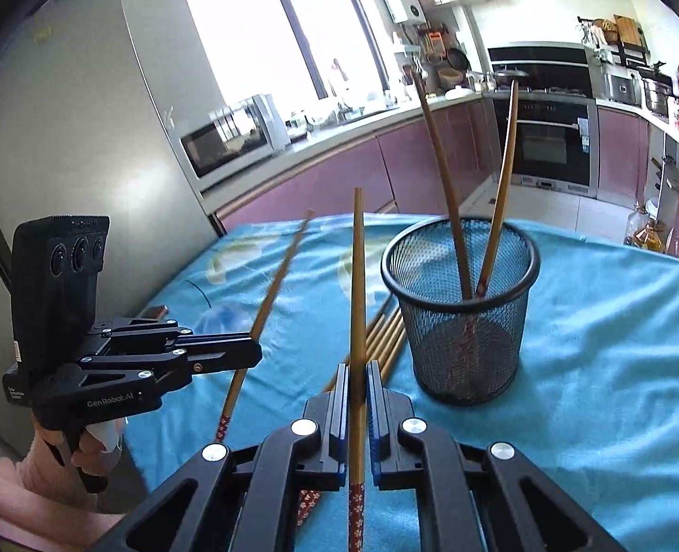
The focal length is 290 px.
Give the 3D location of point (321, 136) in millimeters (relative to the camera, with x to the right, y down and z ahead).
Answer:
(-78, -567, 1067)

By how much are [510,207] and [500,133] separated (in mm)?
648

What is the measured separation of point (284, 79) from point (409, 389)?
6.016 ft

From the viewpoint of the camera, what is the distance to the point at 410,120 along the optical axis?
1222 mm

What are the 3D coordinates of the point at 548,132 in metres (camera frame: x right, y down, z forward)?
(1.502, -1.115, 1.504)

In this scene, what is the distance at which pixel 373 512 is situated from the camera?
0.420ft

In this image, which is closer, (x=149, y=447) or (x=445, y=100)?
(x=149, y=447)

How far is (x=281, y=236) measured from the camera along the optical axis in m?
0.501

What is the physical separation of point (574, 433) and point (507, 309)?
106 millimetres

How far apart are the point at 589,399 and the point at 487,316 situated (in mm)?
118

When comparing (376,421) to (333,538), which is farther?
(333,538)

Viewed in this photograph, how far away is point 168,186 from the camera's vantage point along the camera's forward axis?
0.548 metres

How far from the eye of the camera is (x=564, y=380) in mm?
146

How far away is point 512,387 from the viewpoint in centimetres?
16.2

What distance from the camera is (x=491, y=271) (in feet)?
0.514

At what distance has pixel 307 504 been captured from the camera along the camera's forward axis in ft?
0.467

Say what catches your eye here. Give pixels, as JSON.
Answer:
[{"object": "black mesh cup", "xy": [465, 314]}, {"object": "fridge", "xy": [96, 142]}]
